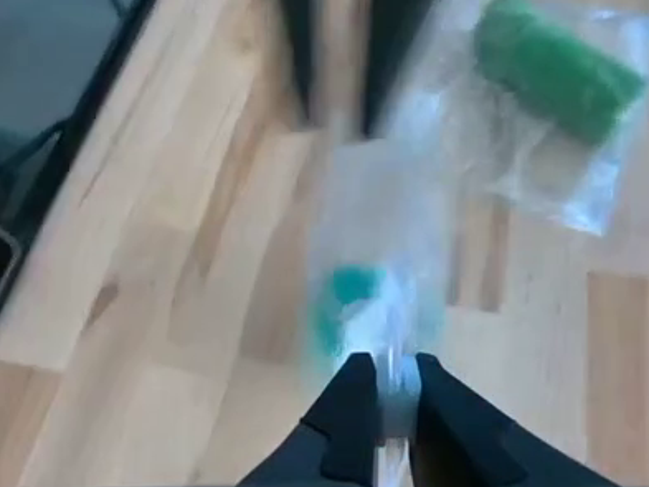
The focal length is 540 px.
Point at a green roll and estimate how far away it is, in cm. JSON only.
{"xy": [570, 83], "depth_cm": 29.9}
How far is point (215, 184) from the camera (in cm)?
32.6
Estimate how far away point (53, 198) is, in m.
0.329
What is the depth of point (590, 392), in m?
0.257
